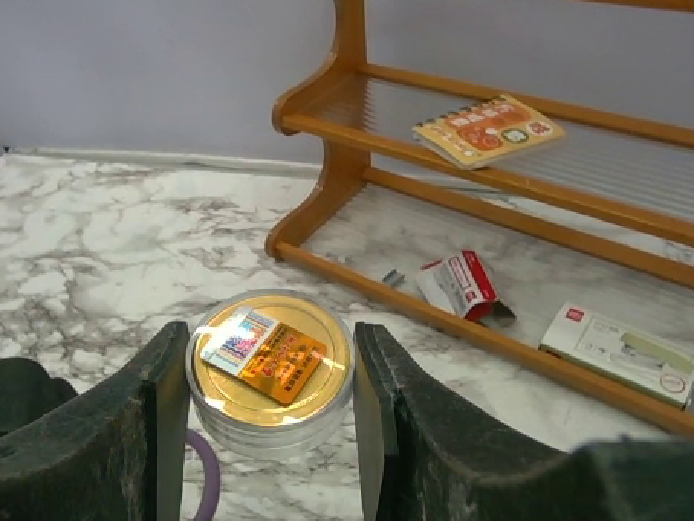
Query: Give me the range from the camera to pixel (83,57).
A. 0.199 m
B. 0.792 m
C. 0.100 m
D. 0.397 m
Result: B. 0.792 m
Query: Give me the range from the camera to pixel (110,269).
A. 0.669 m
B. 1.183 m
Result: A. 0.669 m
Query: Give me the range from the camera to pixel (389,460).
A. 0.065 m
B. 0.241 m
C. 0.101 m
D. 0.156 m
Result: C. 0.101 m
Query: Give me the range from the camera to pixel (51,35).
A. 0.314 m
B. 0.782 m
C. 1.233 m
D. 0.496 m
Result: B. 0.782 m
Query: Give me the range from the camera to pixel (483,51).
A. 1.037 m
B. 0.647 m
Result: B. 0.647 m
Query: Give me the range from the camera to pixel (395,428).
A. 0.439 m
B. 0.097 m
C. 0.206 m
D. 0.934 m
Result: B. 0.097 m
